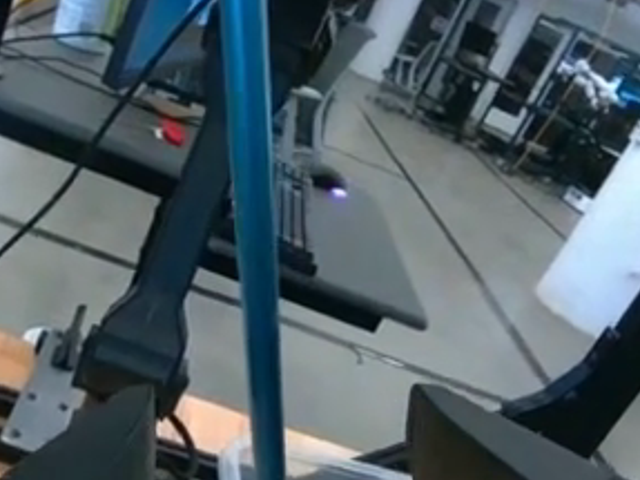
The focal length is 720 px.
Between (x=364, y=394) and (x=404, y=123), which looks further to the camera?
(x=404, y=123)

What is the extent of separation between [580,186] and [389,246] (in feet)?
15.216

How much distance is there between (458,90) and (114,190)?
307.8 centimetres

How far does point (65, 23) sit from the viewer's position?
1165 mm

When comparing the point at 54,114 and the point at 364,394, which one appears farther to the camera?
the point at 364,394

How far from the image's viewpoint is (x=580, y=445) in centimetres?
61.0

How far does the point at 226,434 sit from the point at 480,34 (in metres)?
5.093

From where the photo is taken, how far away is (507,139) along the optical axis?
562.9 cm

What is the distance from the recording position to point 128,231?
119.34 inches

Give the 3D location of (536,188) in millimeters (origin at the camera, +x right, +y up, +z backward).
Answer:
(1585, 371, -5680)

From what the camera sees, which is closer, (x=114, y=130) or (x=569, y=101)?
(x=114, y=130)

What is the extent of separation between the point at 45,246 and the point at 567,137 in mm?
4131

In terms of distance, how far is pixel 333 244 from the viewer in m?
1.218

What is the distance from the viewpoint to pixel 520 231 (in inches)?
214.99

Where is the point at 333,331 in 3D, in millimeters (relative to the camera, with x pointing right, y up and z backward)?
(47, -383, -3022)

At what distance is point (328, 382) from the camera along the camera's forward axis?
2624mm

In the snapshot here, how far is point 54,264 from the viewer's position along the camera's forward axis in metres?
2.526

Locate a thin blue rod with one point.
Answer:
(250,260)
